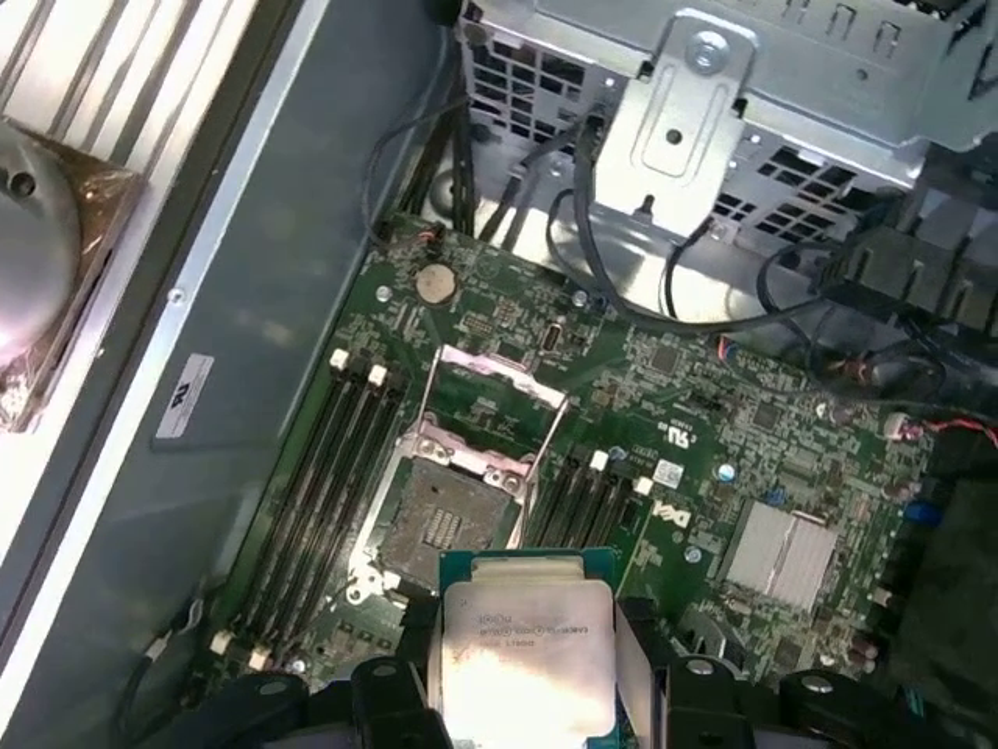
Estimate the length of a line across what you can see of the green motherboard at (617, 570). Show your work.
Actual size ≈ 30.7 cm
Edges: (289, 438), (863, 670)
Size in pixels = √((863 − 289)² + (670 − 438)²) = 619 px
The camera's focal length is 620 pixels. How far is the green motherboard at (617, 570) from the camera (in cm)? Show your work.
Distance from the camera = focal length × actual size / size in pixels = 620 × 30.7 / 619 = 30.7 cm
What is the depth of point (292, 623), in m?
0.306
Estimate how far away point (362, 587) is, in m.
0.308
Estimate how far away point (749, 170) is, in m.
0.275
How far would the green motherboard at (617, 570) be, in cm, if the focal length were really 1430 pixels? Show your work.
Distance from the camera = focal length × actual size / size in pixels = 1430 × 30.7 / 619 = 70.9 cm
